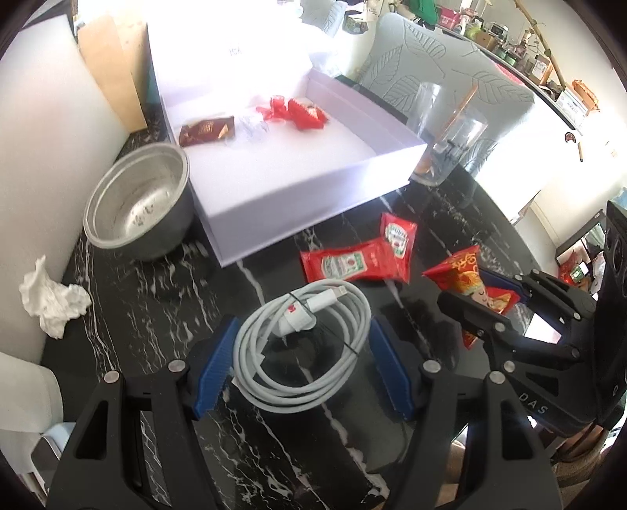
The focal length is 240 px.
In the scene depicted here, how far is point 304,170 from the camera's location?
0.797 feet

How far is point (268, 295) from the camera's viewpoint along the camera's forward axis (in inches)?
6.90

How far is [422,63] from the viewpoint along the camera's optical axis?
39.2cm

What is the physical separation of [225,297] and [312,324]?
0.080 meters

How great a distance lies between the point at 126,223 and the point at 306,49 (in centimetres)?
35.9

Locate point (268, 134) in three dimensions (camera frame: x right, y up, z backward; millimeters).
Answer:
(-45, 143, -266)

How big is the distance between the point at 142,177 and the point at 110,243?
9.1cm

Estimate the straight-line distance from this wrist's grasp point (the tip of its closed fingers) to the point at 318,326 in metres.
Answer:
0.043

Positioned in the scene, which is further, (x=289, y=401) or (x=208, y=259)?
(x=208, y=259)

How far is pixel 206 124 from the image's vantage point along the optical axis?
24.5 centimetres

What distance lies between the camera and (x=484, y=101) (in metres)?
0.328

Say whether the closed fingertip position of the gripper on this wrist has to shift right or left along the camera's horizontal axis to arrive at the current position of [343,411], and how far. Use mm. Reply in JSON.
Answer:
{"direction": "right", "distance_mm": 27}

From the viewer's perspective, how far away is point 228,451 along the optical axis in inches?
4.50

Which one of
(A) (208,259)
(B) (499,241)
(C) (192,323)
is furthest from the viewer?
(B) (499,241)

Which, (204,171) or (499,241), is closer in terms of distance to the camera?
(204,171)

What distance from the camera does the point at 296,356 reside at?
0.156m

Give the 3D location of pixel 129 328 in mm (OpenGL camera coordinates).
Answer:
(-136, -59, -143)

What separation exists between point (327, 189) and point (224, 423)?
185mm

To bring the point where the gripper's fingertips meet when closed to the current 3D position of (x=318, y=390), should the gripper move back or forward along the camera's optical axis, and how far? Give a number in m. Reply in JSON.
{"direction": "back", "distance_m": 0.024}

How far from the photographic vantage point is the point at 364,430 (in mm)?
133

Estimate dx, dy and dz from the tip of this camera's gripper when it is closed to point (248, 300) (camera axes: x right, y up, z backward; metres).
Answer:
(-0.041, 0.000, -0.041)

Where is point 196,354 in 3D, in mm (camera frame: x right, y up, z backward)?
(-42, -40, -82)

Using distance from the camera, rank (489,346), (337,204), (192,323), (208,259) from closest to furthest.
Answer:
1. (489,346)
2. (192,323)
3. (208,259)
4. (337,204)

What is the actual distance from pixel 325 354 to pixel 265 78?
343 mm

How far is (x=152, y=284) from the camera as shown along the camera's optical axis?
16.4cm

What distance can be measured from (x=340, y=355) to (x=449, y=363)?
3.95 inches

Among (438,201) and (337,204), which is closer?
(337,204)
